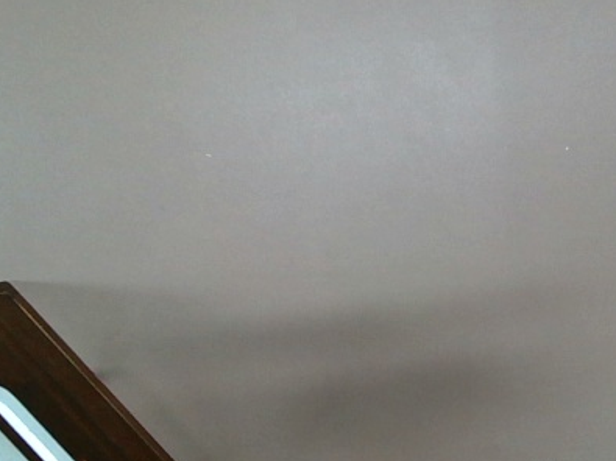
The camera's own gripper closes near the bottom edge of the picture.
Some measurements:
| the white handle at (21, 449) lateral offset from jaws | 261 millimeters to the left |
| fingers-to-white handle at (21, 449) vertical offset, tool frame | 137 millimeters down |
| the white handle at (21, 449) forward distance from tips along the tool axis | 263 millimeters |
